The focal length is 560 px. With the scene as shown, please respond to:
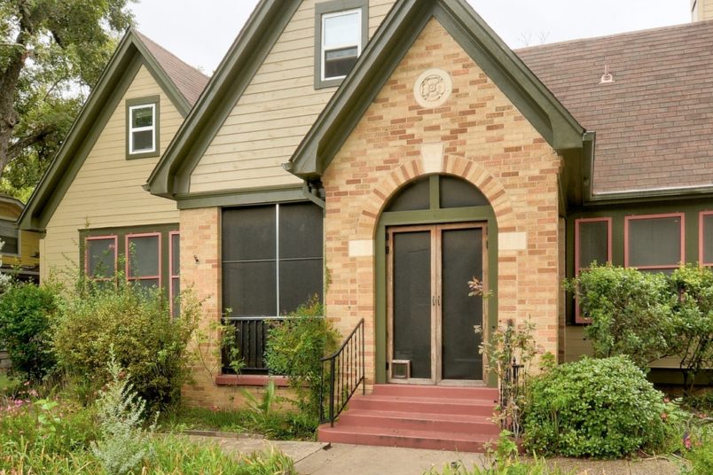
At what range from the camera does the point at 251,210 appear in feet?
33.1

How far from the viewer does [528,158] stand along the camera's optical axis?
7.52m

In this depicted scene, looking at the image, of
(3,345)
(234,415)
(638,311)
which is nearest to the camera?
(638,311)

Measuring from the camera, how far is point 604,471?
5.09 meters

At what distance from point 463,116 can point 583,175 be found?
206cm

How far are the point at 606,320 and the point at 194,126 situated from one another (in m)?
7.42

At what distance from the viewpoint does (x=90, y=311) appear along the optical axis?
29.1 ft

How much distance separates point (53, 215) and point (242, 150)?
5.90 metres

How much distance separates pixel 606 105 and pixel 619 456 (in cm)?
806

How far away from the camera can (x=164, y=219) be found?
12412 mm

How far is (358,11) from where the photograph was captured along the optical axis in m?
10.2

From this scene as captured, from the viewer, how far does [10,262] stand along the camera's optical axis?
2024 cm

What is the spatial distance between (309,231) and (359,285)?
6.12 ft

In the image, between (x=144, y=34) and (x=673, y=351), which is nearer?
(x=673, y=351)

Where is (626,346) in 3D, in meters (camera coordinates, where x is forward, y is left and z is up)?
(7.48, -3.76, -1.53)

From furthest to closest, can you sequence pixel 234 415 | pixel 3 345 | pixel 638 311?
pixel 3 345 → pixel 234 415 → pixel 638 311

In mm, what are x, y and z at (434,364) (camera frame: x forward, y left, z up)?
(7948, -1157, -1863)

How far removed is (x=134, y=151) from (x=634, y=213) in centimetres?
1030

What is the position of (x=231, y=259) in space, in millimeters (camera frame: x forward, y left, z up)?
(10100, 2169, -435)

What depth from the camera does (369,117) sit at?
27.7ft

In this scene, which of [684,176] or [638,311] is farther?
[684,176]

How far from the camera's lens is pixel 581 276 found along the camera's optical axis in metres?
8.15

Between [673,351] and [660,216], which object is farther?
[660,216]
